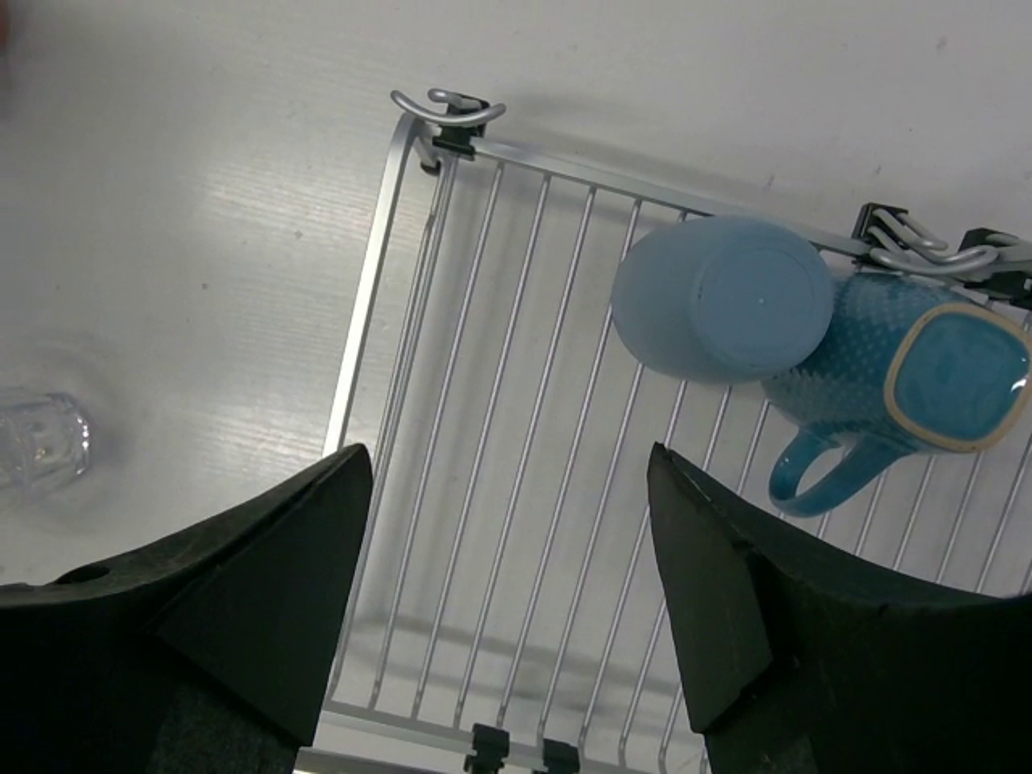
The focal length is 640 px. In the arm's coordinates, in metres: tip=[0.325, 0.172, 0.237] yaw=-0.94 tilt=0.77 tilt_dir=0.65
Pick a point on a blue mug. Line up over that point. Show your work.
Blue mug: pixel (915, 370)
Spot straight below the gripper: (530, 375)
Error right in the picture ≈ 0.140 m
Error up in the picture ≈ 0.015 m
Picture right, in the arm's axes = (cos(yaw), sin(yaw)) = (cos(-0.94), sin(-0.94)) = (0.590, -0.808)
Picture up, in the arm's axes = (-sin(yaw), cos(yaw)) = (0.808, 0.590)
Move = error right · picture right + error up · picture up = 0.140 · (0.590, -0.808) + 0.015 · (0.808, 0.590) = (0.095, -0.104) m
New position = tip + move = (0.325, 0.172) + (0.095, -0.104) = (0.420, 0.068) m
Length of the move = √(0.095² + (-0.104)²) = 0.141 m
Already lined up (within 0.02 m)? 0.141 ≥ 0.02, so no
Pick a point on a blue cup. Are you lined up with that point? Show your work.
Blue cup: pixel (721, 299)
Spot straight below the gripper: (530, 375)
Error right in the picture ≈ 0.070 m
Error up in the picture ≈ 0.040 m
Picture right, in the arm's axes = (cos(yaw), sin(yaw)) = (cos(-0.94), sin(-0.94)) = (0.590, -0.808)
Picture up, in the arm's axes = (-sin(yaw), cos(yaw)) = (0.808, 0.590)
Move = error right · picture right + error up · picture up = 0.070 · (0.590, -0.808) + 0.040 · (0.808, 0.590) = (0.074, -0.033) m
New position = tip + move = (0.325, 0.172) + (0.074, -0.033) = (0.399, 0.139) m
Length of the move = √(0.074² + (-0.033)²) = 0.081 m
Lined up (within 0.02 m)? 0.081 ≥ 0.02, so no
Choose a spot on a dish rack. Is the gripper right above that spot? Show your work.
Dish rack: pixel (507, 608)
Spot straight below the gripper: (530, 375)
Error right in the picture ≈ -0.015 m
Error up in the picture ≈ -0.145 m
Picture right, in the arm's axes = (cos(yaw), sin(yaw)) = (cos(-0.94), sin(-0.94)) = (0.590, -0.808)
Picture up, in the arm's axes = (-sin(yaw), cos(yaw)) = (0.808, 0.590)
Move = error right · picture right + error up · picture up = -0.015 · (0.590, -0.808) + (-0.145) · (0.808, 0.590) = (-0.126, -0.073) m
New position = tip + move = (0.325, 0.172) + (-0.126, -0.073) = (0.199, 0.099) m
Length of the move = √((-0.126)² + (-0.073)²) = 0.146 m
Lined up (within 0.02 m)? 0.146 ≥ 0.02, so no
